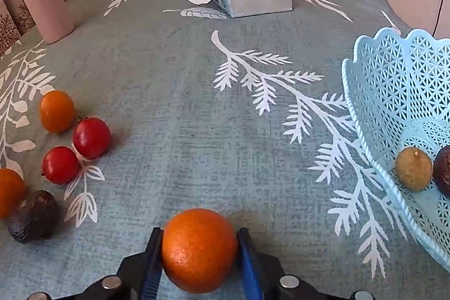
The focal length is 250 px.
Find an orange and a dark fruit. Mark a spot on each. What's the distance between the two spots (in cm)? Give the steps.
Orange: at (199, 241), depth ≈ 9.8 cm
Dark fruit: at (34, 219), depth ≈ 13.0 cm
Offset in the image plane ≈ 10.2 cm
Depth offset = 13.0 - 9.8 = 3.2 cm
Total distance = √(offset in the image plane² + depth offset²) = √(10.2² + 3.2²) = 10.7 cm
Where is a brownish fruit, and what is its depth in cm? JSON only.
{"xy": [407, 166], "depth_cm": 11.1}
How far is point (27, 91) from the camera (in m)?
0.27
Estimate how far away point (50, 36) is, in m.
0.35
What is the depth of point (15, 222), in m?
0.13
